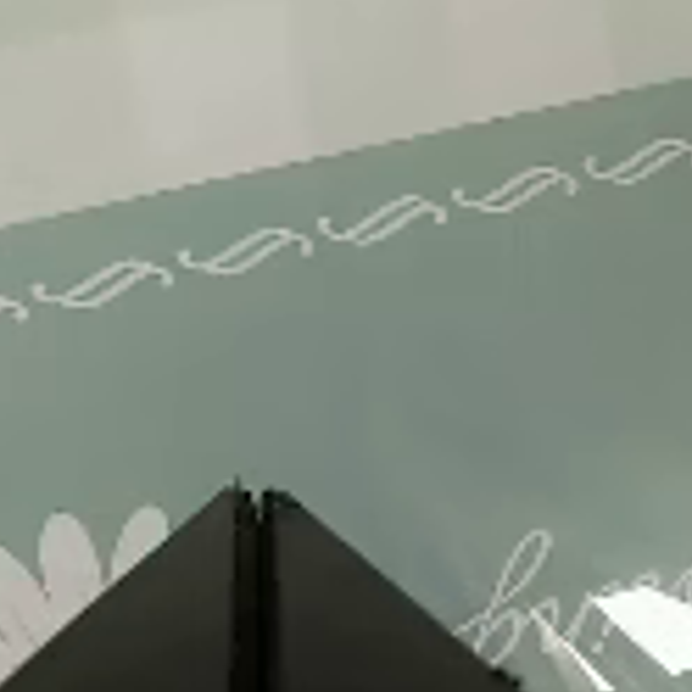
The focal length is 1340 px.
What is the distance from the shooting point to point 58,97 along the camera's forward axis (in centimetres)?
29.6

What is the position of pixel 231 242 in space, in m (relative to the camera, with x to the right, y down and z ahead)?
(-0.027, -0.024, 0.316)

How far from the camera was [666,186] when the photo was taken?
344mm

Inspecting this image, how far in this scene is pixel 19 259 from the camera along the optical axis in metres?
0.303

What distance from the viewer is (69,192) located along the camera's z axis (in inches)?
11.91

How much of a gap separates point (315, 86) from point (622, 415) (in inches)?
4.78

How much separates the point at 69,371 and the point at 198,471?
0.134ft

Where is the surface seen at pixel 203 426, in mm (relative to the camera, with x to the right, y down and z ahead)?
(-35, 20, 326)

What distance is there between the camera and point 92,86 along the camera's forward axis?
0.977ft

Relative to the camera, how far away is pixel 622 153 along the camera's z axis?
0.338 m

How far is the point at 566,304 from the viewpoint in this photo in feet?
1.131

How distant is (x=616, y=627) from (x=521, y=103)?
14.8 centimetres

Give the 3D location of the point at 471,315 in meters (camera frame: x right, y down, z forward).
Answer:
(0.031, -0.008, 0.338)

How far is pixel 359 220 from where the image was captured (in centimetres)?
32.4

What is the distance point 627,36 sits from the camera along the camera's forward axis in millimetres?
330

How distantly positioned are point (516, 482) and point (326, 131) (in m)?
0.107

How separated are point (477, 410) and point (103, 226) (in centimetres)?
10.7

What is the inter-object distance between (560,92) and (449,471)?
10.0 cm
